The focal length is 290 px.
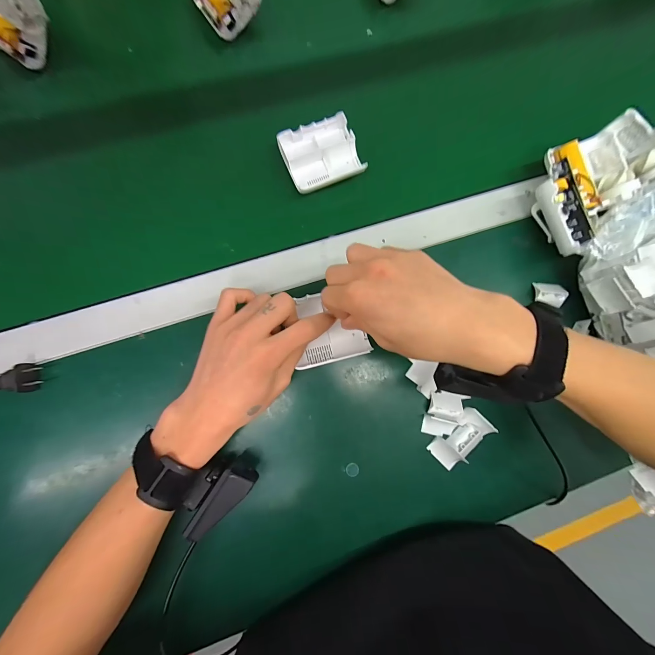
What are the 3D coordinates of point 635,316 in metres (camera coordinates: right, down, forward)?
(0.292, -0.011, 0.275)

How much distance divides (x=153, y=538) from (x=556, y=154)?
1.759 ft

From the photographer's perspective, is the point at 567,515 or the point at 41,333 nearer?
the point at 41,333

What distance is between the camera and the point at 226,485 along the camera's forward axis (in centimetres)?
24.5

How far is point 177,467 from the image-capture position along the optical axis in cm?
23.0

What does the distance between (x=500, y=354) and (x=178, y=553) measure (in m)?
0.308

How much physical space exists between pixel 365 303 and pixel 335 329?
0.300ft

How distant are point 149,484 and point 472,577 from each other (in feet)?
0.830

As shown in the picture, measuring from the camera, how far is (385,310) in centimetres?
20.7

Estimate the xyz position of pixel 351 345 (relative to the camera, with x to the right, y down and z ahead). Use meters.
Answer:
(0.024, 0.019, 0.294)

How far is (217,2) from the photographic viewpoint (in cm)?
32.4

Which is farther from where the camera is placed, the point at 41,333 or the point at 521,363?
the point at 41,333

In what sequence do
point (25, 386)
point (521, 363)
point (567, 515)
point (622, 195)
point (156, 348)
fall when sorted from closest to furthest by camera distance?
1. point (521, 363)
2. point (25, 386)
3. point (622, 195)
4. point (156, 348)
5. point (567, 515)

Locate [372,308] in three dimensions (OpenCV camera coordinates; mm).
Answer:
(32, -14, 212)

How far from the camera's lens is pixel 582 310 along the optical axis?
0.320 m

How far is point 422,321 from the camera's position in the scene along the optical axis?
197 mm

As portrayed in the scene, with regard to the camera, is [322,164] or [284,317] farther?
[322,164]

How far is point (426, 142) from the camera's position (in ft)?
1.950

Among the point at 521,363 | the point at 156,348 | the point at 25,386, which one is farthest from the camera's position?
the point at 156,348

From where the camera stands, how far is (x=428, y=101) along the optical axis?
1.854 feet

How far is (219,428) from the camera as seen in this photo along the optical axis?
9.21 inches

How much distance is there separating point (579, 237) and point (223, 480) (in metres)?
0.406

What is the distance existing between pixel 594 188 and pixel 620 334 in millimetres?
153
